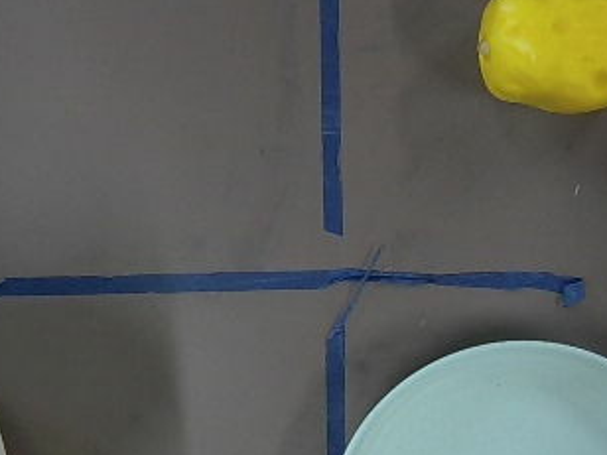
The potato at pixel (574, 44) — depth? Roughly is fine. The camera is separated from the potato at pixel (574, 44) by 425 mm.
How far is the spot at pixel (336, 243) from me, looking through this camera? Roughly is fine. The camera depth at the spot at pixel (336, 243) is 482 mm.
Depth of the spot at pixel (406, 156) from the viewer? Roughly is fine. As far as I can tell, the spot at pixel (406, 156) is 480 mm from the camera.
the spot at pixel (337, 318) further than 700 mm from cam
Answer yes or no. No.
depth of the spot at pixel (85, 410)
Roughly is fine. From the viewpoint of this photo, the spot at pixel (85, 410) is 480 mm away.
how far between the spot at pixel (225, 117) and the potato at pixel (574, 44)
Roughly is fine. The vector from the spot at pixel (225, 117) to the potato at pixel (574, 44) has a length of 174 mm.
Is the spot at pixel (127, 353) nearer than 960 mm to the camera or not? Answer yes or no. Yes.
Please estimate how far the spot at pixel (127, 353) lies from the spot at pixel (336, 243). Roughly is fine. The real-world distance between the spot at pixel (127, 353) and the spot at pixel (336, 243) is approximately 125 mm.
